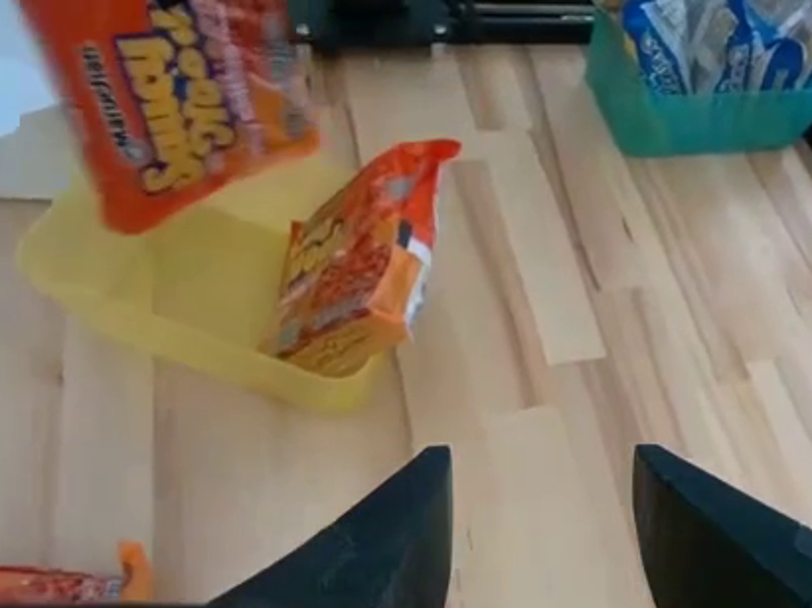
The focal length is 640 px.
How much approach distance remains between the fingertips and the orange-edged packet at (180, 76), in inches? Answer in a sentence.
For the fingertips to be even with the orange-edged packet at (180, 76), the arm must advance 7 inches.
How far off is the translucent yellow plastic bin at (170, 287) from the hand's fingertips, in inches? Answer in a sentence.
The straight-line distance between the gripper tips and the translucent yellow plastic bin is 14 inches.
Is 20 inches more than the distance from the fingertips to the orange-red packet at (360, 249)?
Yes
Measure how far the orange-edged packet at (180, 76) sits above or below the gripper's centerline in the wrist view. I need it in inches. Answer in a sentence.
Relative to where the jaws point in the wrist view, the orange-edged packet at (180, 76) is 3 inches up.
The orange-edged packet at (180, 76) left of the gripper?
Yes
